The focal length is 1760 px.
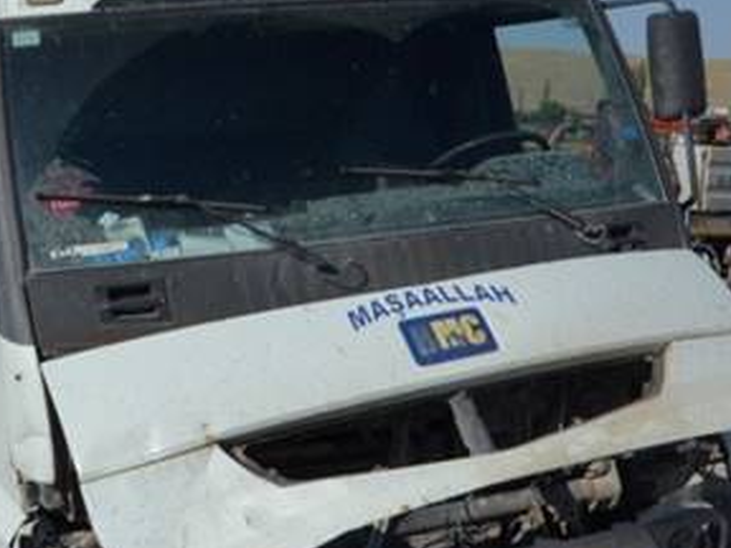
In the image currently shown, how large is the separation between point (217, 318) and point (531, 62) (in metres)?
1.62

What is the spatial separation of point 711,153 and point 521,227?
18.8 metres

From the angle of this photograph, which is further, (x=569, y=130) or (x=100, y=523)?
(x=569, y=130)

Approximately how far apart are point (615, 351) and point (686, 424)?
0.28 m

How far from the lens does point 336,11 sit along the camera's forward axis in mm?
5455

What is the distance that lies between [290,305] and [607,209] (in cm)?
118

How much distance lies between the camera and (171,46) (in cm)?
522

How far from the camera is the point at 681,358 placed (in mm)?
5054

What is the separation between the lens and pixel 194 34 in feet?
17.3

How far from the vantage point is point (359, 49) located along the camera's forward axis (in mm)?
5464

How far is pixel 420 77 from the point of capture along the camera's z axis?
5537mm

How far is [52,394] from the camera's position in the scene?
4.55 m

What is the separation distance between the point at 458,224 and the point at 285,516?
1.22 meters

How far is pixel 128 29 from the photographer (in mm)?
5191

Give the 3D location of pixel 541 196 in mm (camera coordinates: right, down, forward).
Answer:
(535, -236, 5395)

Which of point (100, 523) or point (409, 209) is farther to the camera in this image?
point (409, 209)

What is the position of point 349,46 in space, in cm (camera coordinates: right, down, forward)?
(-5, -70, 545)

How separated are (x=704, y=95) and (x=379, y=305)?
5.40ft

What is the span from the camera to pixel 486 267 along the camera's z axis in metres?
5.09

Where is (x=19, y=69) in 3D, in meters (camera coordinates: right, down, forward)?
(-1.00, -0.59, 5.02)
